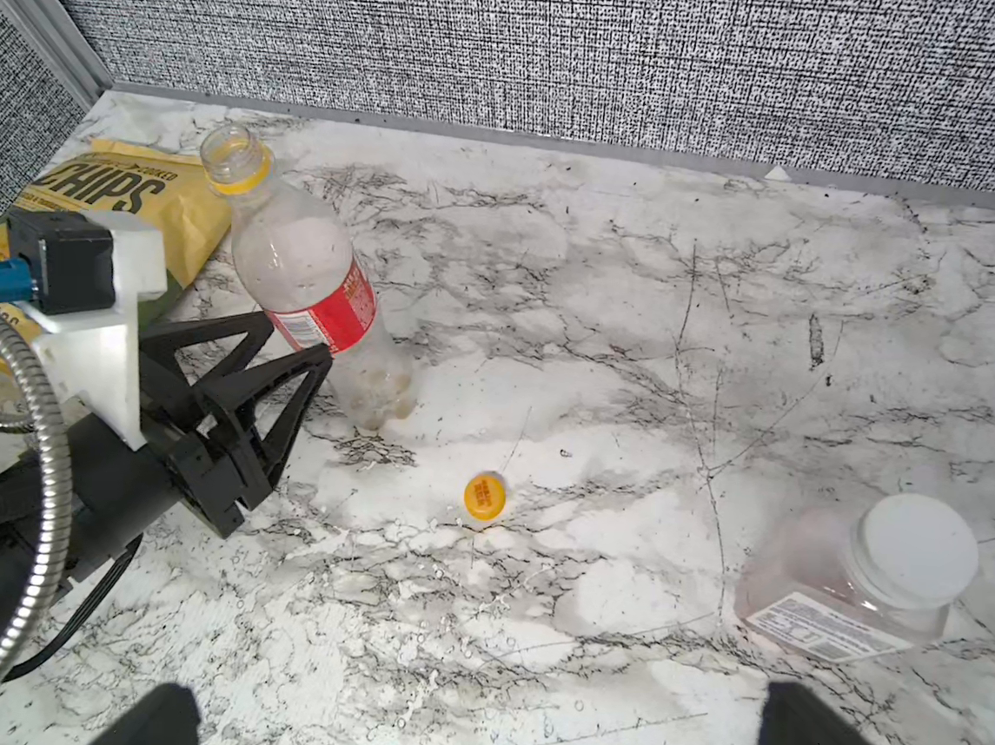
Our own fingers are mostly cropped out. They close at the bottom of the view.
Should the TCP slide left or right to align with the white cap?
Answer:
right
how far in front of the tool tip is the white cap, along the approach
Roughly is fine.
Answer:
4 inches
